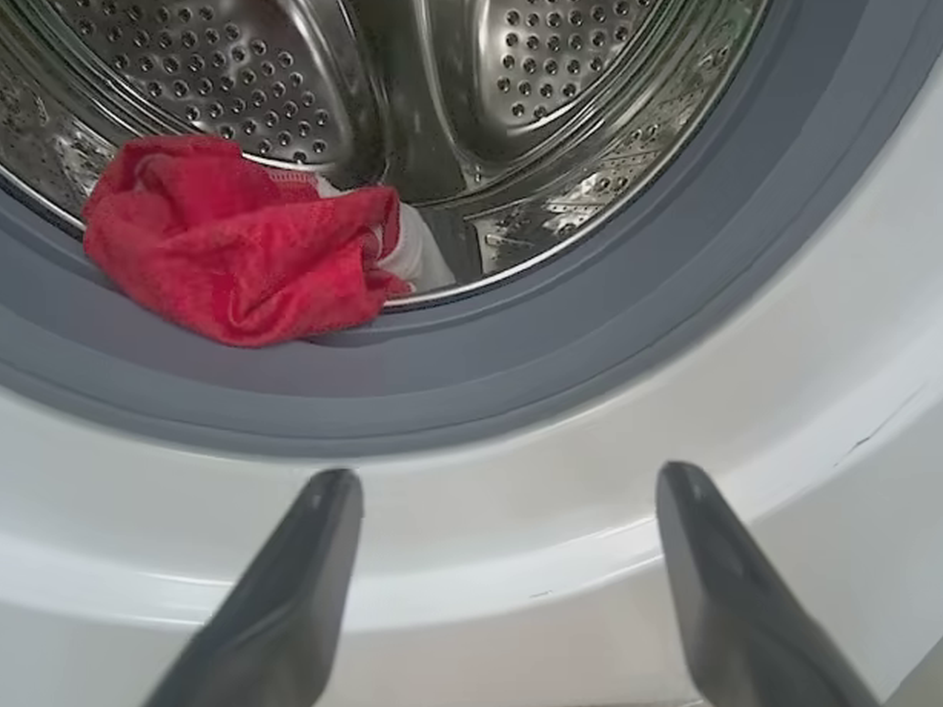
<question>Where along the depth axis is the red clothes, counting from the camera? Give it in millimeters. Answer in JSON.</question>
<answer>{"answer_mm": 265}</answer>
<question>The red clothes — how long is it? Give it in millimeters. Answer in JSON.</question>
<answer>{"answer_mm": 122}</answer>
